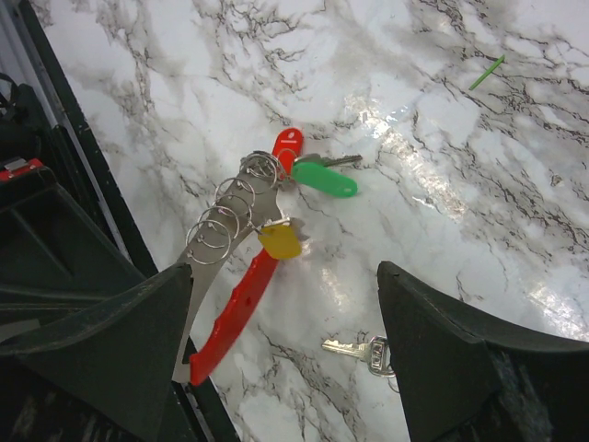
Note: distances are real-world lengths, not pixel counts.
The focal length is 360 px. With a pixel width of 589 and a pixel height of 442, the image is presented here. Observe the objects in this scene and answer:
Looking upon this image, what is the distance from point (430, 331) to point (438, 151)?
17.3 centimetres

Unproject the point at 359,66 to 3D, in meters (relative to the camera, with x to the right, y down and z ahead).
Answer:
(0.046, -0.115, 0.266)

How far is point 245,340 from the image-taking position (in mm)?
277

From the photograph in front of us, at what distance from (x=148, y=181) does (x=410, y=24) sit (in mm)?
259

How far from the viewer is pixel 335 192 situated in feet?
0.829

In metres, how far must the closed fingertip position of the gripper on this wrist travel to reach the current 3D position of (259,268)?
0.097

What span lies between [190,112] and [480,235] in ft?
0.857

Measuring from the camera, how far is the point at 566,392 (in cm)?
4.9

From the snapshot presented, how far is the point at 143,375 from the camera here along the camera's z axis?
0.335 ft

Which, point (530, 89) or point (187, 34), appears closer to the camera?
point (530, 89)

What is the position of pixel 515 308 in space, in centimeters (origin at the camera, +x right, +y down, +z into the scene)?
(12.6, 5.0, 20.6)

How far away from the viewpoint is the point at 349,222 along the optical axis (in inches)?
10.02

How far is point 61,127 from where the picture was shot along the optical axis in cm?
41.5

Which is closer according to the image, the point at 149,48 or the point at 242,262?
the point at 242,262

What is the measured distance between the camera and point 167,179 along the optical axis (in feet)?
1.086

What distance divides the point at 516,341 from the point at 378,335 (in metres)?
0.178

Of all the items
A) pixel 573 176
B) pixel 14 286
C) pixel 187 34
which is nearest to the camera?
pixel 14 286

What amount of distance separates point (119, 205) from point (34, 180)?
180 millimetres

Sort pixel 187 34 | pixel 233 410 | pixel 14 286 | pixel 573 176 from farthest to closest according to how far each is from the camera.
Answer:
pixel 187 34 > pixel 233 410 > pixel 573 176 > pixel 14 286

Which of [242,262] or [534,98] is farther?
[242,262]

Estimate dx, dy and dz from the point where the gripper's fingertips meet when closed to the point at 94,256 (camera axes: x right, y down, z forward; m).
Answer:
(-0.094, -0.003, 0.029)

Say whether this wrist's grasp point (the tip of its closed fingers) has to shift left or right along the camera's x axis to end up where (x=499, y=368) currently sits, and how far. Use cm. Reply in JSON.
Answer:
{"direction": "right", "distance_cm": 4.0}

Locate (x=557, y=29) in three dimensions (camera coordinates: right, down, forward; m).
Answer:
(0.157, -0.117, 0.216)

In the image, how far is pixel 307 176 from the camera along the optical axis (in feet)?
0.813

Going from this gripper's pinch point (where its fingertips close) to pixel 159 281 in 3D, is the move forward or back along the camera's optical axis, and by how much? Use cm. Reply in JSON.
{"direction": "back", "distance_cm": 2.9}

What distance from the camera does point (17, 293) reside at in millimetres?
159

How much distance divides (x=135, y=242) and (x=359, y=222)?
0.215 meters
